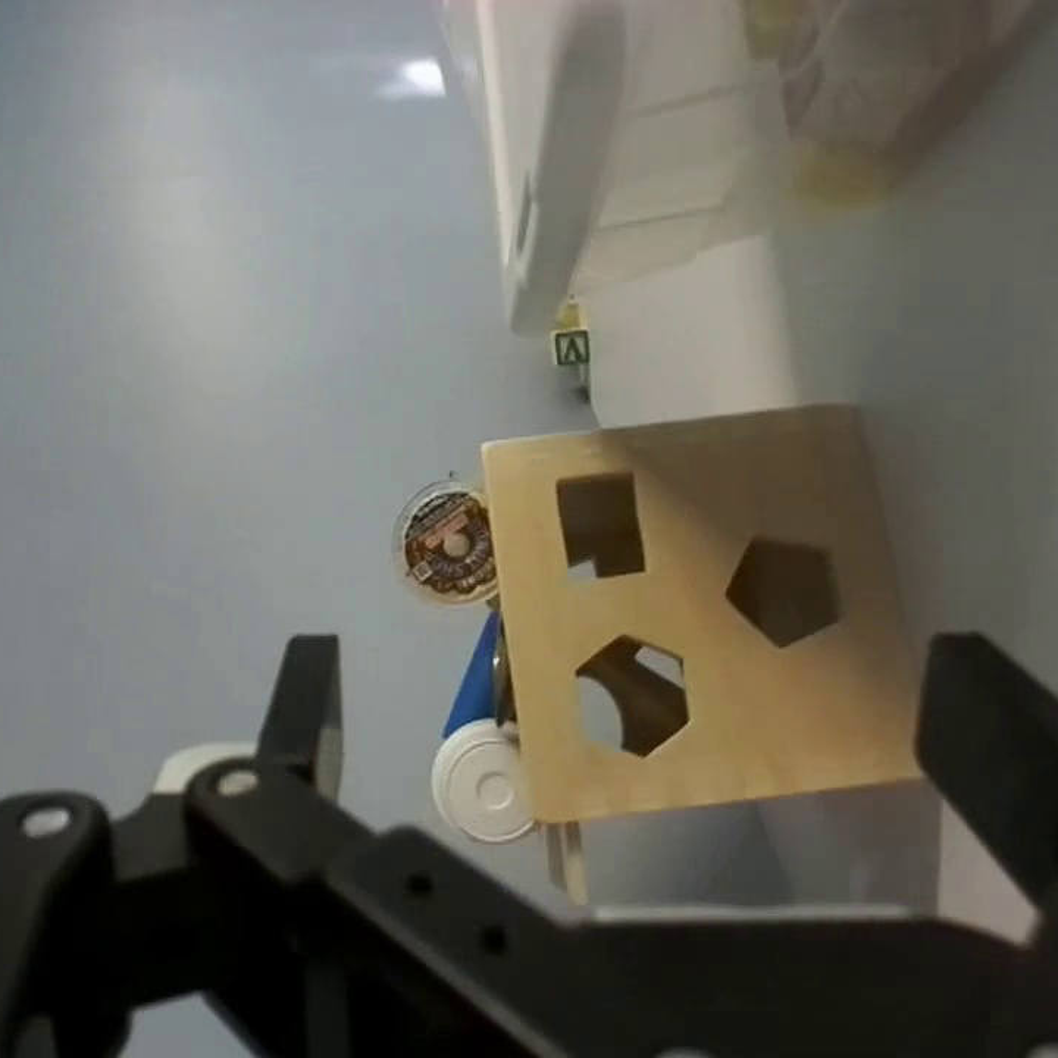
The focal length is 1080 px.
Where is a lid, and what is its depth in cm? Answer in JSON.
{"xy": [481, 795], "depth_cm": 40.8}
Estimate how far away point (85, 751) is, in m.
0.916
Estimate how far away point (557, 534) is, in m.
0.393
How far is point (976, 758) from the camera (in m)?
0.143
